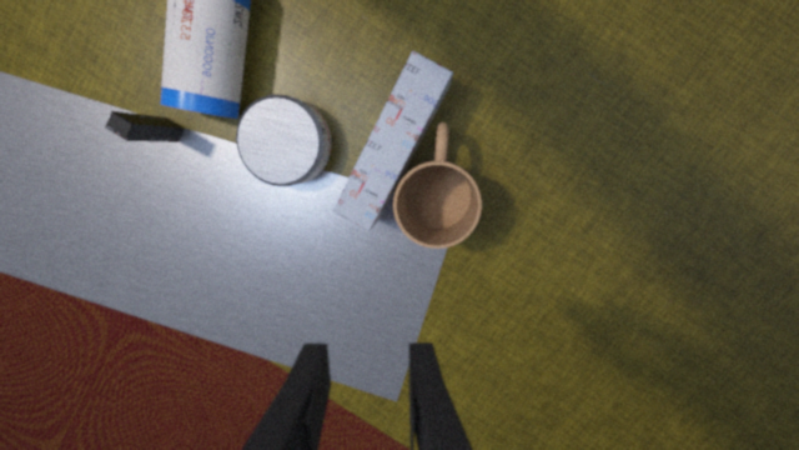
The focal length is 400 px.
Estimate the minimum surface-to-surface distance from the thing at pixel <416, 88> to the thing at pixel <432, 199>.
0.005 meters
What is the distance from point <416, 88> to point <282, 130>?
0.130 meters
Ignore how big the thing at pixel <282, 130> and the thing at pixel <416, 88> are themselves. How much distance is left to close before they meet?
0.035 meters
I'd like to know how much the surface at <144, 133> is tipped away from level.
90°
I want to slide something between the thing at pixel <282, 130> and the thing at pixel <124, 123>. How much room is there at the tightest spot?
0.070 meters
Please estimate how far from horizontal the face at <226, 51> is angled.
61°
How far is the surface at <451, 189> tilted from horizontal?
0°
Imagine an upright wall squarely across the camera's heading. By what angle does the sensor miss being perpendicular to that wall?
12°
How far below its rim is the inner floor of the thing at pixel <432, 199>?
0.070 meters
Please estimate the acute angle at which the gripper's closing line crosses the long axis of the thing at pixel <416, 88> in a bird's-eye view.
62°
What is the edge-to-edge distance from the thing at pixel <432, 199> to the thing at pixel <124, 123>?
0.232 meters
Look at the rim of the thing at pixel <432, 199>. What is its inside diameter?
0.067 meters
